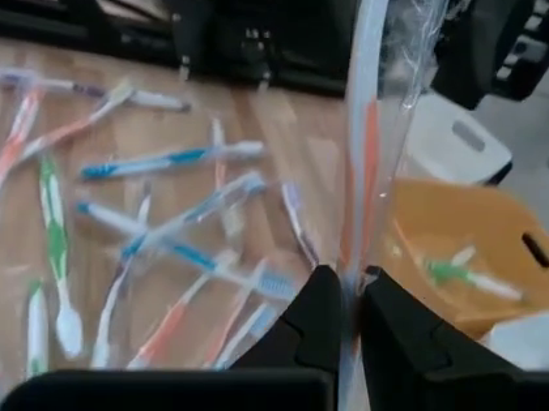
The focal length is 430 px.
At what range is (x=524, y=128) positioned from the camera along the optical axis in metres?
3.296

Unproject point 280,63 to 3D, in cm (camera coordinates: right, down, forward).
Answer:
(1.0, -20.7, 62.2)

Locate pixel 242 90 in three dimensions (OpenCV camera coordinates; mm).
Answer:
(-41, -153, 573)

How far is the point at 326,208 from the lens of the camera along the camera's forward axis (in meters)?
0.463

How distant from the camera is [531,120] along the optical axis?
346.7 cm

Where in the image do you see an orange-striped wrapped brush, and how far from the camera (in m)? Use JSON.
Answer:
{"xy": [367, 131], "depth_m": 0.094}

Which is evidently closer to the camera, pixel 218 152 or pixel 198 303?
pixel 198 303

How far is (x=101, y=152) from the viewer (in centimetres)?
40.9

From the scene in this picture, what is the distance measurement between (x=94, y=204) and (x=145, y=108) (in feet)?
0.502

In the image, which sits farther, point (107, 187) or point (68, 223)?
point (107, 187)

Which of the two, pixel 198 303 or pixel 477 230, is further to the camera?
pixel 477 230

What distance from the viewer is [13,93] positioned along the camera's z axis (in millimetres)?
421

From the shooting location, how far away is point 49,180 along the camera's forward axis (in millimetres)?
358

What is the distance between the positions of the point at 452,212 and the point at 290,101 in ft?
0.893

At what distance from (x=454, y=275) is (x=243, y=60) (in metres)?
0.376

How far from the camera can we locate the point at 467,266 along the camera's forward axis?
1.517 ft

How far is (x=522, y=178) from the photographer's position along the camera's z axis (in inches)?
105.85

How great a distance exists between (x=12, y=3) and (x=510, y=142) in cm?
327.0
